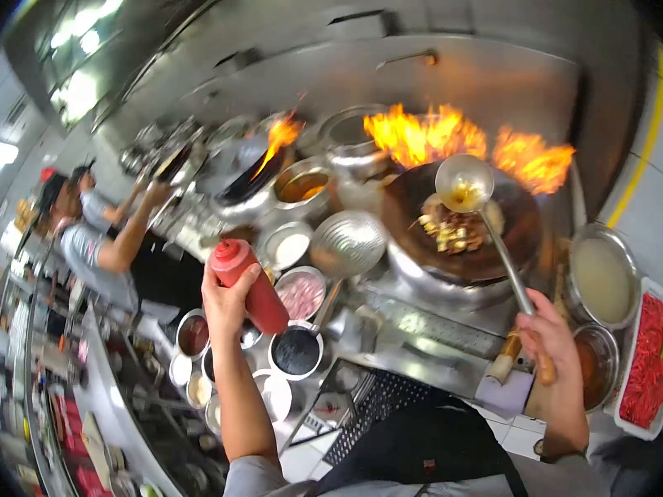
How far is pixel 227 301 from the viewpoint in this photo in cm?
34.6

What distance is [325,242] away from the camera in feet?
2.821

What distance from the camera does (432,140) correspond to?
73.9 cm

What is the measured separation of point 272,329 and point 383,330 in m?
0.306

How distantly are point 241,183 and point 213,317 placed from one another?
3.173ft

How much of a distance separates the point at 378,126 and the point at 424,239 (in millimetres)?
412

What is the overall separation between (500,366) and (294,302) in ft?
1.925

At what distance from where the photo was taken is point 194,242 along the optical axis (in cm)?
109.5

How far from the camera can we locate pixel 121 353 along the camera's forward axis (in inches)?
53.43

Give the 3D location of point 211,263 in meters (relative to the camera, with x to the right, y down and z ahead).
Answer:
(-0.190, 0.023, 0.374)

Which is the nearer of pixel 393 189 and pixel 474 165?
pixel 474 165

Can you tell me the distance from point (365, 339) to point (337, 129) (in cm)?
91.1

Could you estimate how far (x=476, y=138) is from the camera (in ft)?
2.288

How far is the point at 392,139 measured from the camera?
76.0 centimetres

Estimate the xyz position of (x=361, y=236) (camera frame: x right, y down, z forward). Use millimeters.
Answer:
(100, -39, 846)

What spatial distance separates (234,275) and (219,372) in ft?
0.506

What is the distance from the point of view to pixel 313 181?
968 mm

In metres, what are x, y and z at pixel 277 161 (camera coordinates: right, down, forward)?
(-0.257, -0.414, 1.145)

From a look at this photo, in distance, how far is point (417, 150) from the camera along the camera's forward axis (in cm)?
74.5
